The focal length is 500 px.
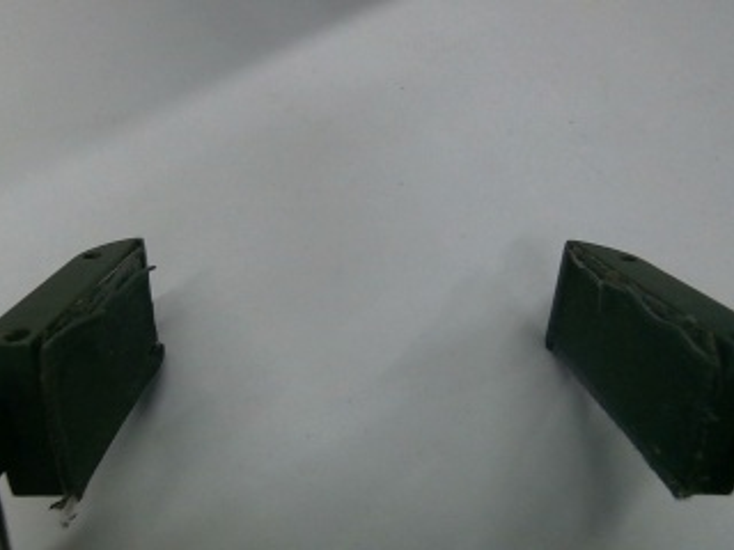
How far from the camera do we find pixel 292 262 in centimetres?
10.9

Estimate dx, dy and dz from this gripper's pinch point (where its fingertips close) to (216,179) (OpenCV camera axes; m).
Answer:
(-0.035, -0.025, 0.004)

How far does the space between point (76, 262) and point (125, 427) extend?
0.113 feet

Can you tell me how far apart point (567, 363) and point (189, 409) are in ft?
0.236

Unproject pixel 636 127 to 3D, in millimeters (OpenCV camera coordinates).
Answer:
(70, -38, 136)

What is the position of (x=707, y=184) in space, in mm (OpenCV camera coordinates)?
(83, -22, 129)

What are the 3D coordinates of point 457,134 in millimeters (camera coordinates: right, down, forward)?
(23, -36, 129)

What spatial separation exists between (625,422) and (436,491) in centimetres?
3.4

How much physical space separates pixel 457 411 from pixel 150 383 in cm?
6.0

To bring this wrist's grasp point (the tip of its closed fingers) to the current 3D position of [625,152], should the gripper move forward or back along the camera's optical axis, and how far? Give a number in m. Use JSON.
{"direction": "forward", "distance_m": 0.020}

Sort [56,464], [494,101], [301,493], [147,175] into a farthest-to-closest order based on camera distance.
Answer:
[494,101]
[147,175]
[301,493]
[56,464]

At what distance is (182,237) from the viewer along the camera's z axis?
4.27 inches

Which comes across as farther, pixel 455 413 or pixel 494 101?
pixel 494 101

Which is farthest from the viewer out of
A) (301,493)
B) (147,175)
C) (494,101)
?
(494,101)

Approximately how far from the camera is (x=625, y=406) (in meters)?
0.079

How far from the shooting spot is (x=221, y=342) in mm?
99

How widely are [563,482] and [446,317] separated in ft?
0.122

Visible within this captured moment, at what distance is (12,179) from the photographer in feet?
0.362

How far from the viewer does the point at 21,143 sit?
115 mm

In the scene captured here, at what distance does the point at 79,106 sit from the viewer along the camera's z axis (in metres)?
0.121

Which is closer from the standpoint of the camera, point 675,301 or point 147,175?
point 675,301

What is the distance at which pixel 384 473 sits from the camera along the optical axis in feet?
0.302

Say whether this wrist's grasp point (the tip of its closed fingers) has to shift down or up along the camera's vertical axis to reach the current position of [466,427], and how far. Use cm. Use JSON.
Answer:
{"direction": "down", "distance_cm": 2.7}

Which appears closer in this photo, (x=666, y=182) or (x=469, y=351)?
(x=469, y=351)

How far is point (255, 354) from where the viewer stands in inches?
3.89

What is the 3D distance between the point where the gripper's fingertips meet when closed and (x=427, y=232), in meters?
0.019

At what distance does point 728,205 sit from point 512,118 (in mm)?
55
